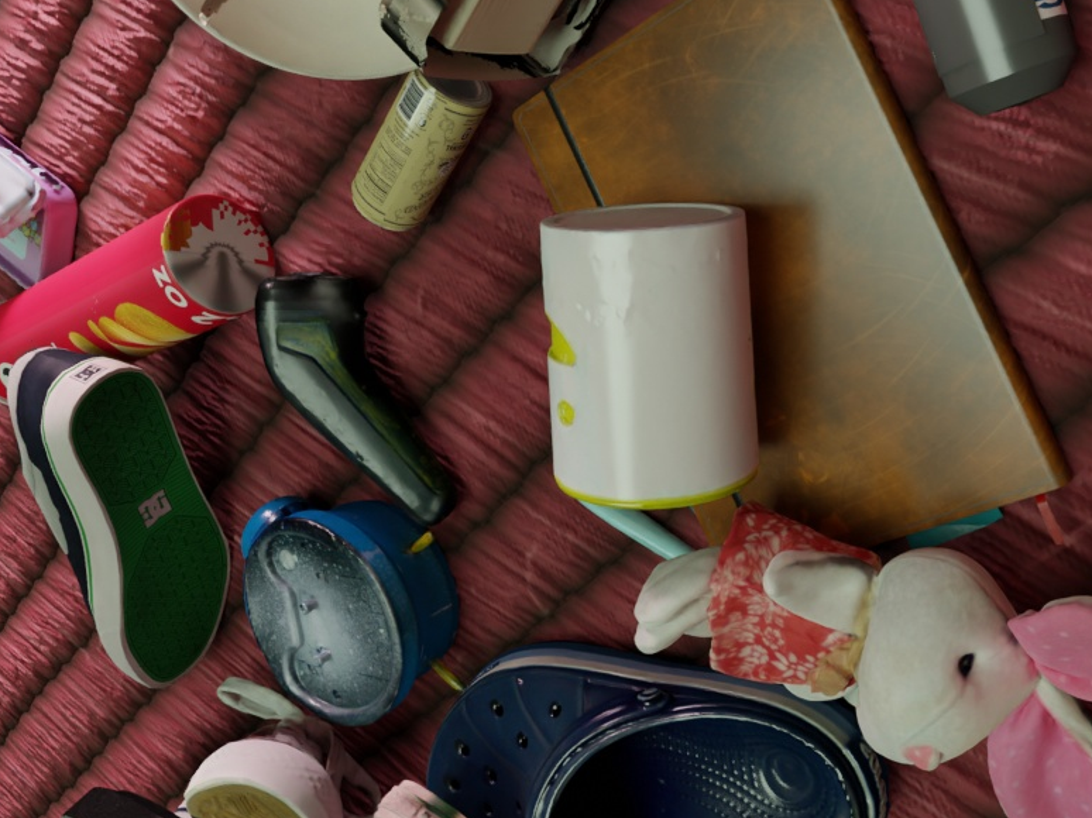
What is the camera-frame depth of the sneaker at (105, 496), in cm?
75.7
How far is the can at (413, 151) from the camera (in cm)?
60.2
